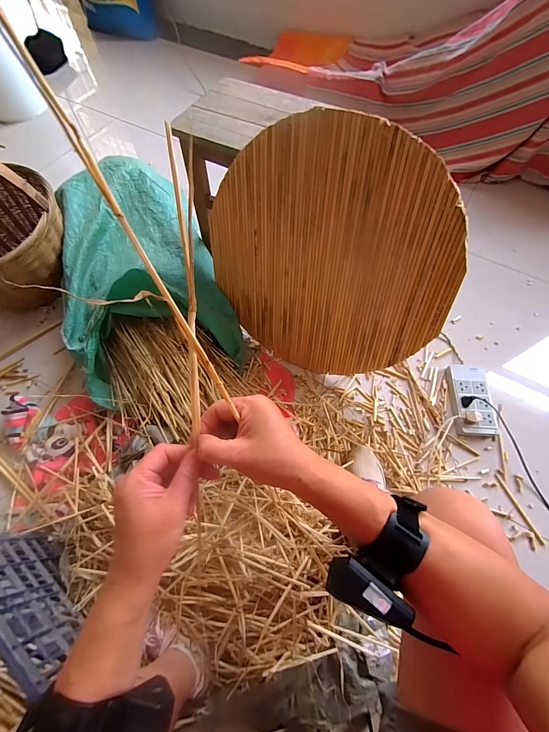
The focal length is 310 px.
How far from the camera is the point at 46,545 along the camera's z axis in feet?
2.284

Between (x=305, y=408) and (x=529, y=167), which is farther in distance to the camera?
(x=529, y=167)

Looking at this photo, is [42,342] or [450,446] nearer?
[450,446]

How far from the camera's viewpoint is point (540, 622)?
9.12 inches

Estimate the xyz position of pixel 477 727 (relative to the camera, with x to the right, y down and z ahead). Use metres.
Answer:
(0.187, 0.333, 0.287)

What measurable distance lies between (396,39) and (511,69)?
0.665 m

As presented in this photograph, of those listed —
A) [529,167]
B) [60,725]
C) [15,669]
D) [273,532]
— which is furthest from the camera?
[529,167]

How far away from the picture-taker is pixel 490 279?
96.9 cm

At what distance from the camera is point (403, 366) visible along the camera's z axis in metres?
0.916

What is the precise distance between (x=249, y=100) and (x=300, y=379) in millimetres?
695

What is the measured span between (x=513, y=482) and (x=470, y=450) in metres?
0.122

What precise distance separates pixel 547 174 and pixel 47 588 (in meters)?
1.980

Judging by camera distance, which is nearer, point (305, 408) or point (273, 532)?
point (273, 532)

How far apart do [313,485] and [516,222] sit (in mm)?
1655

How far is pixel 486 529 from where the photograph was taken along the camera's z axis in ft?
1.022

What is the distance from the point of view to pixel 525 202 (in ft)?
4.266

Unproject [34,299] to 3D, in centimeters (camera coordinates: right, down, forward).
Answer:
(-74.6, -20.8, 96.6)

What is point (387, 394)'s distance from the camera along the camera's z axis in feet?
2.906

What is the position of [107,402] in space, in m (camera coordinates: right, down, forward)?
(-0.430, 0.094, 0.801)

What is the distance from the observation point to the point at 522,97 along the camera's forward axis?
1.067 metres

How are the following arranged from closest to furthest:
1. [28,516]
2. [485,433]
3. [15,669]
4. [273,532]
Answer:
[15,669], [273,532], [28,516], [485,433]

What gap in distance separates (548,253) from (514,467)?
2.731ft

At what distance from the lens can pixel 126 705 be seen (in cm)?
22.2
